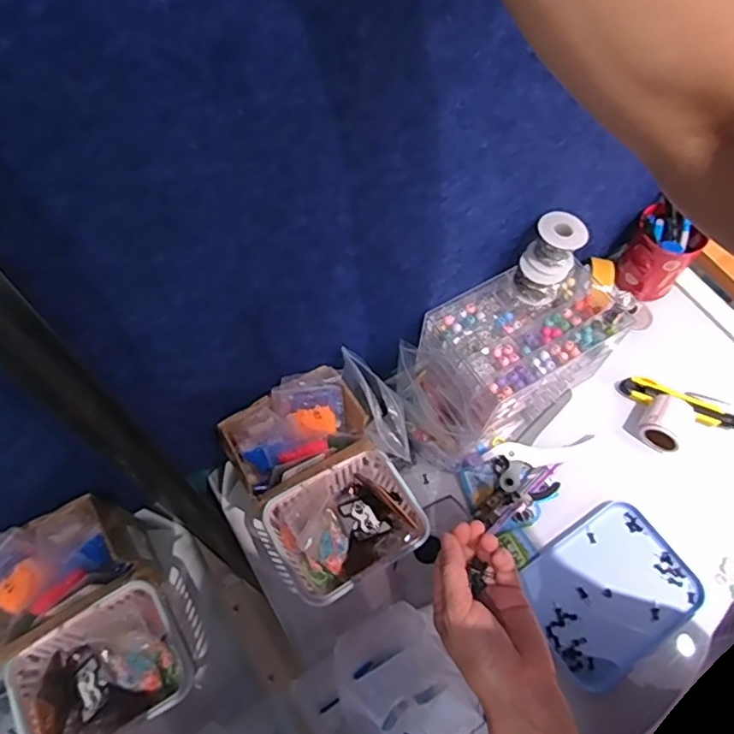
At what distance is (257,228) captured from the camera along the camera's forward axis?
443 millimetres

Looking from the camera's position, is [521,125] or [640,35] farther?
[521,125]

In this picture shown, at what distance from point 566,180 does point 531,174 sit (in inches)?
2.74

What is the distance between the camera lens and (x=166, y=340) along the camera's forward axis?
1.607ft

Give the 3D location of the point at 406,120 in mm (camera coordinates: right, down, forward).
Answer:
(29, -182, 438)

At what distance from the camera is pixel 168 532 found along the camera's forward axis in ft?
2.38

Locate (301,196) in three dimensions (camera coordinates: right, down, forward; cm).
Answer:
(-4.9, -12.7, 44.2)

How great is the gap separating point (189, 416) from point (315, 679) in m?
0.32

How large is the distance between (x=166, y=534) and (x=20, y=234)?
47.9 centimetres

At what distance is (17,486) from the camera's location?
52.4cm

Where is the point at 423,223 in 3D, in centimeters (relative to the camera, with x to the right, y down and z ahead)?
(5.3, -13.5, 55.7)

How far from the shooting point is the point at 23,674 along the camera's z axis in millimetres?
594

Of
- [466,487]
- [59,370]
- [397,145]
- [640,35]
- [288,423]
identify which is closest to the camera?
[640,35]

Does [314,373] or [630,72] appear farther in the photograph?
[314,373]

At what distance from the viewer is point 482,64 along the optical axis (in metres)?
0.43

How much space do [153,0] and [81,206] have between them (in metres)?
0.12

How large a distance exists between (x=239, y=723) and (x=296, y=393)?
0.34 m

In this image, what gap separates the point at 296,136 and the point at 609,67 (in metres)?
0.20

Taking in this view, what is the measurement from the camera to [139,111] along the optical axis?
1.050 feet

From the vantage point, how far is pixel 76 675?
616 mm

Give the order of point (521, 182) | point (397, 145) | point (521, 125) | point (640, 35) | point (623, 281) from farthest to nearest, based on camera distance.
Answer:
point (623, 281)
point (521, 182)
point (521, 125)
point (397, 145)
point (640, 35)

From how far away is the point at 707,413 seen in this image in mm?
798

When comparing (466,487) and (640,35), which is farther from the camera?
(466,487)
